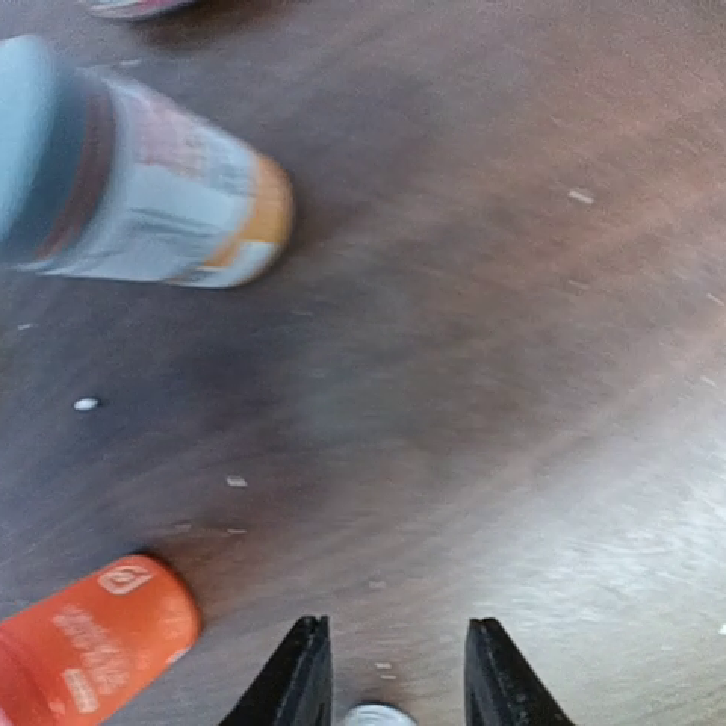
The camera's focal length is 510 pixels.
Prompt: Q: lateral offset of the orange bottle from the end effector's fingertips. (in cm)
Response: 11.6 cm left.

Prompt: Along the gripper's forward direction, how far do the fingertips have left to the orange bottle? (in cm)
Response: About 1.5 cm.

